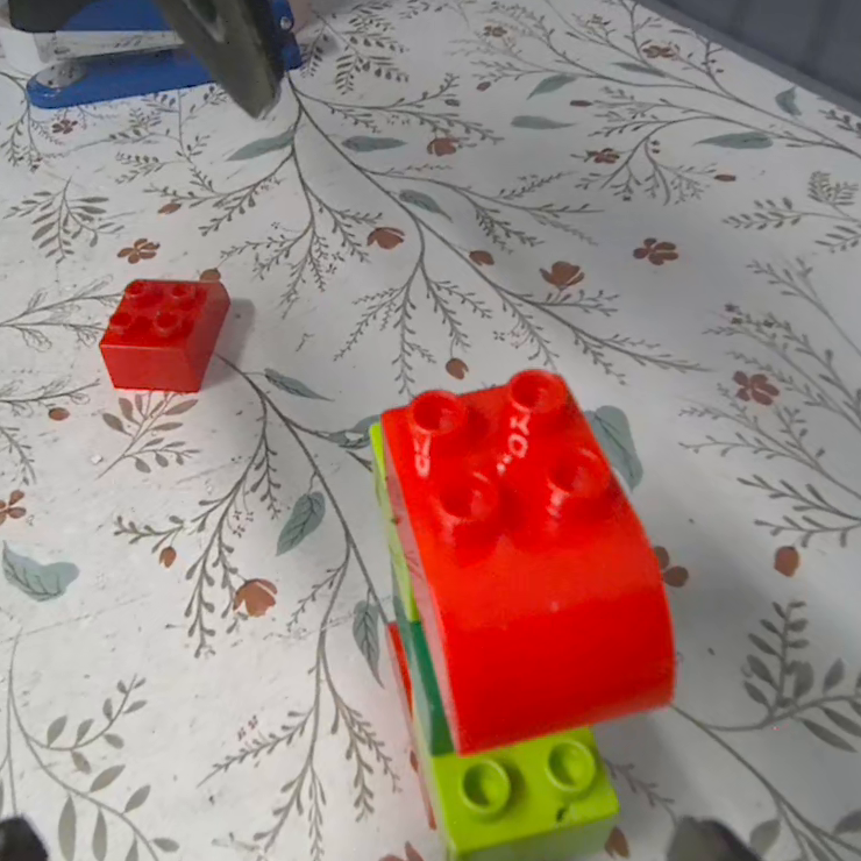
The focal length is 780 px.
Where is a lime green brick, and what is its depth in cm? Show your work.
Pixel: (526, 803)
Opposite edges: (439, 821), (611, 783)
Size in pixels = √((611 − 439)² + (821 − 783)²) = 176 px
Physical size ≈ 3.2 cm
Depth = focal length × physical size / size in pixels = 780 × 3.2 / 176 = 14.2 cm
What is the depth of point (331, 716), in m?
0.19
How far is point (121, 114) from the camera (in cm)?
41.8
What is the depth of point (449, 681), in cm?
10.6
